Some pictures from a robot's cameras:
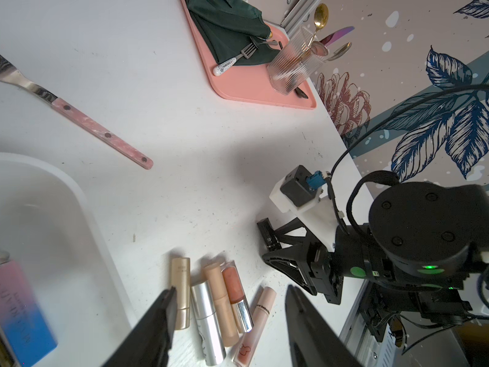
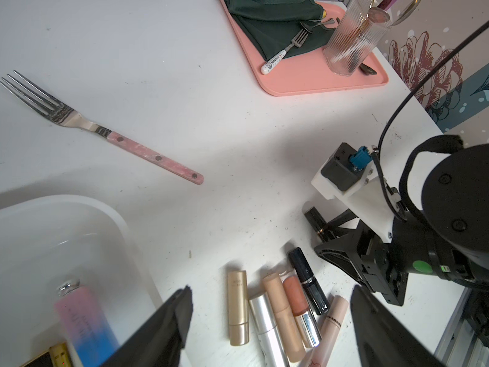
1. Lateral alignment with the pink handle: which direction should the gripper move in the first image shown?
Left
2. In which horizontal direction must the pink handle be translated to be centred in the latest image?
Right
